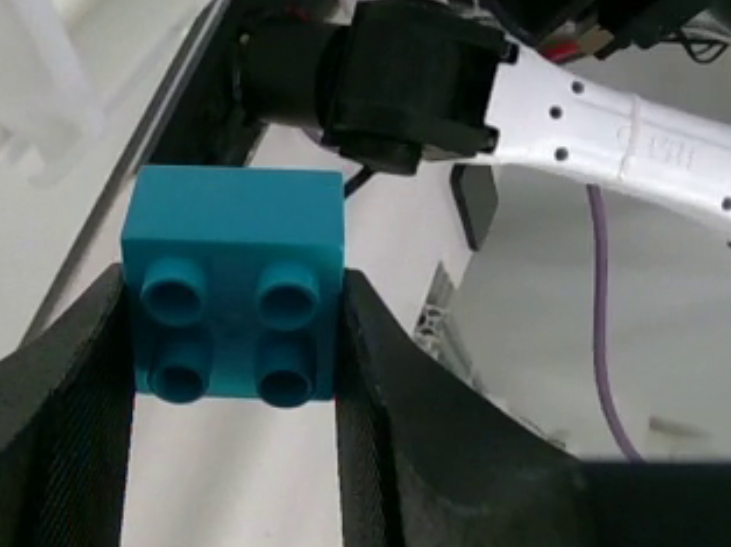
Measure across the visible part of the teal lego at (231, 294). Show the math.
Physical size ≈ 3.4 cm
Opposite edges: (229, 395), (234, 167)
Apparent size = √((234 - 229)² + (395 - 167)²) = 228 px
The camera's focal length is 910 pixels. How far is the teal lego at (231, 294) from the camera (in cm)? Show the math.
Depth = focal length × physical size / apparent size = 910 × 3.4 / 228 = 13.6 cm
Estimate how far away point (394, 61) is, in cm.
44.7
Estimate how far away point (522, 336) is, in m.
1.971
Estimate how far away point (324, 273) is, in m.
0.124
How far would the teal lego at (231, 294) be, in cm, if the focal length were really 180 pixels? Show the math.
Depth = focal length × physical size / apparent size = 180 × 3.4 / 228 = 2.7 cm
